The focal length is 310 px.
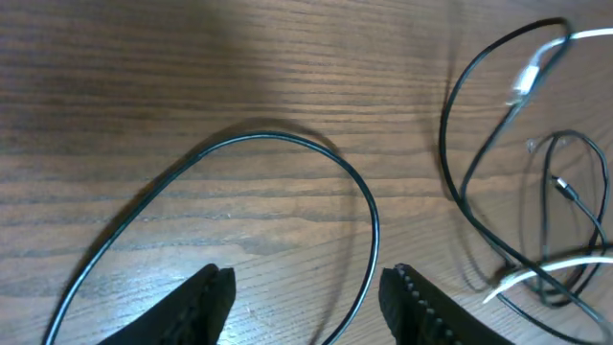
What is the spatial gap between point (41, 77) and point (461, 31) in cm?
30.5

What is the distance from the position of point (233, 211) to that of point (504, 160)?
10.64 inches

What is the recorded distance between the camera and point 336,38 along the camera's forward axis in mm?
217

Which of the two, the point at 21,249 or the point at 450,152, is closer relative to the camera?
the point at 21,249

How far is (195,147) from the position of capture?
0.568ft

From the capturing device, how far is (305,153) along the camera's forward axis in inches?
8.04

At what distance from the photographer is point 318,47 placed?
0.687 feet

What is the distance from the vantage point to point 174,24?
168mm

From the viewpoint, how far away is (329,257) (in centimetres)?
21.3

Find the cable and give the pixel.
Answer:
(287, 138)

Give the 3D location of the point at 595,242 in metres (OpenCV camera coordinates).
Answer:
(0.365, 0.089, 0.392)

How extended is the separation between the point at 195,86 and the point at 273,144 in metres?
0.055

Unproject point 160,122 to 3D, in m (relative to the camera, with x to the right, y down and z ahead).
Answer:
(-0.079, -0.027, 0.165)

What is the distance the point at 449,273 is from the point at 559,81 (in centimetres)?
27.0

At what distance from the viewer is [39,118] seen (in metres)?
0.141

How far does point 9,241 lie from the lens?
13.6 cm

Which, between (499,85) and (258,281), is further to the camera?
(499,85)

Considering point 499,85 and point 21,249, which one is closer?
point 21,249
